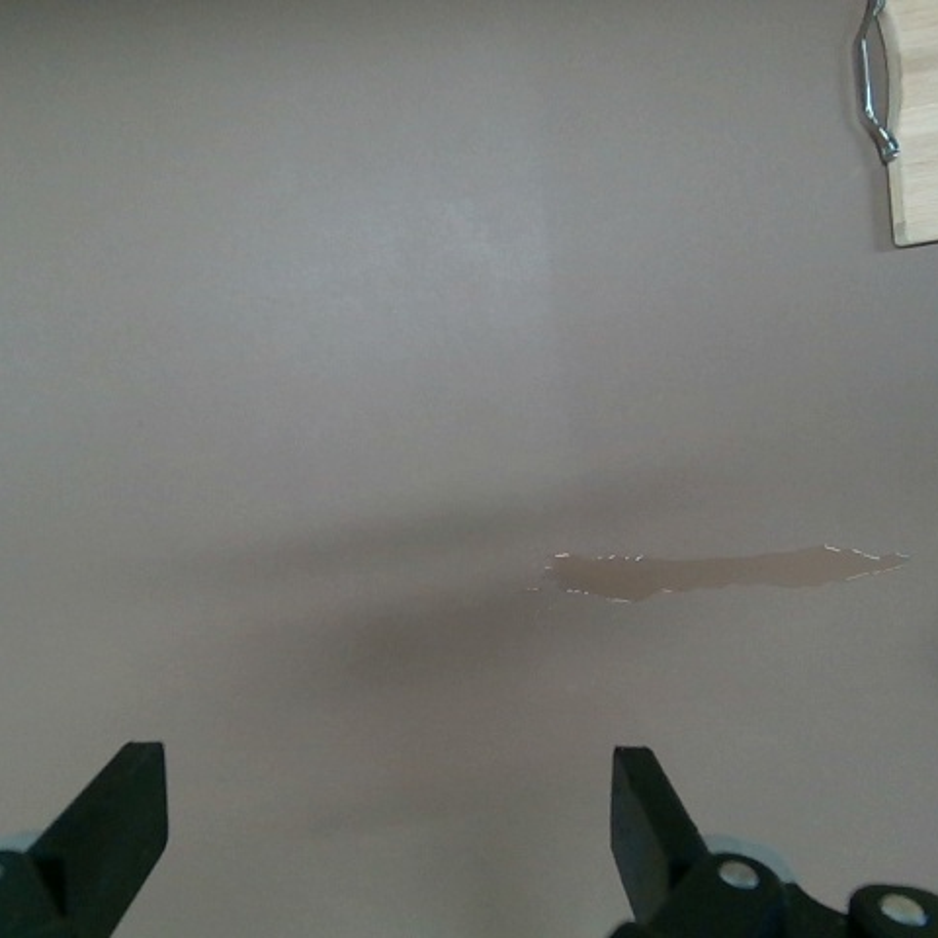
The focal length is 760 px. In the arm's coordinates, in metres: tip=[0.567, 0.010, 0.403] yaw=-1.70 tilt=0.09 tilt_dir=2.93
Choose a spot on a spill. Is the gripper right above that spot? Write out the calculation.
Spill: at (614, 577)
Spot straight below the gripper: (430, 465)
Gap right in the picture ≈ 0.141 m
Gap up in the picture ≈ -0.092 m
Picture right, in the arm's axes = (cos(yaw), sin(yaw)) = (cos(-1.70), sin(-1.70)) = (-0.129, -0.992)
Picture up, in the arm's axes = (-sin(yaw), cos(yaw)) = (0.992, -0.129)
Move = gap right × picture right + gap up × picture up = 0.141 × (-0.129, -0.992) + (-0.092) × (0.992, -0.129) = (-0.109, -0.128) m
New position = tip + move = (0.567, 0.010) + (-0.109, -0.128) = (0.458, -0.118) m
Length of the move = √((-0.109)² + (-0.128)²) = 0.168 m
Lined up (within 0.02 m)? 0.168 ≥ 0.02, so no
